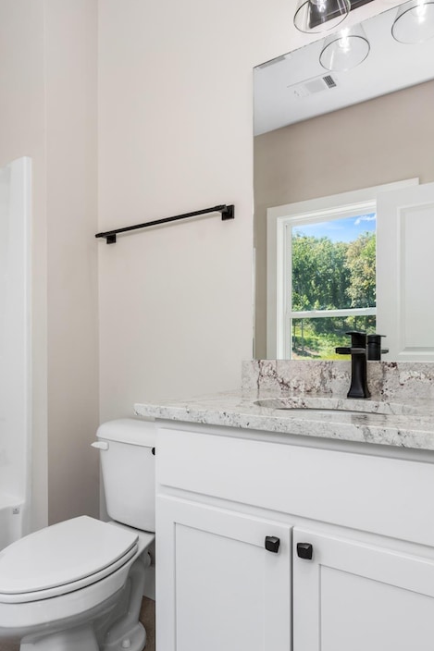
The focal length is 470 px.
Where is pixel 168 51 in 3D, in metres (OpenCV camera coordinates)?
(-0.20, -1.09, 1.96)

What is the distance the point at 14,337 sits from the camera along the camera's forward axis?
1.95 meters

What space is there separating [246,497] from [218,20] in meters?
1.70

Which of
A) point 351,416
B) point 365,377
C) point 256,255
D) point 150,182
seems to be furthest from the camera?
point 150,182

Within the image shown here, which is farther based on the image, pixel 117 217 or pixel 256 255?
pixel 117 217

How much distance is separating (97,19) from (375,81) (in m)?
1.41

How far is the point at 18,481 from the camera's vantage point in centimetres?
188

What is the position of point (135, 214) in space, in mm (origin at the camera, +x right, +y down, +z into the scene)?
(-351, -471, 2025)

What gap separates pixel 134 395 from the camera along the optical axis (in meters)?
1.99

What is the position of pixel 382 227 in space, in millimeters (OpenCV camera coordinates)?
(493, -290, 1461)

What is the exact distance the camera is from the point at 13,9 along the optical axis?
2.09 meters

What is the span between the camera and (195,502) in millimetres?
1094

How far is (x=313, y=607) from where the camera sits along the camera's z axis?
0.91 meters

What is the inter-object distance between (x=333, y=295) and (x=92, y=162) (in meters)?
1.29

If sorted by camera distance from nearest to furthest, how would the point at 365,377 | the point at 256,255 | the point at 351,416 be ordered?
the point at 351,416, the point at 365,377, the point at 256,255

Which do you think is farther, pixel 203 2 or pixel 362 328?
pixel 203 2

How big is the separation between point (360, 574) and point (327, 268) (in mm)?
944

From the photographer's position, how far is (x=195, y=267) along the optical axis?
5.97 ft

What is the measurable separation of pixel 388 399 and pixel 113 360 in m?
1.19

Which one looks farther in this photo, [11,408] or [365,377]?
[11,408]

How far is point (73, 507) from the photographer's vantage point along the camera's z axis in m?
1.94

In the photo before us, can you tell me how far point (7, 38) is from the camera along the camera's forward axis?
2116mm

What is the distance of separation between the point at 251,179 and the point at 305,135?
0.73 ft
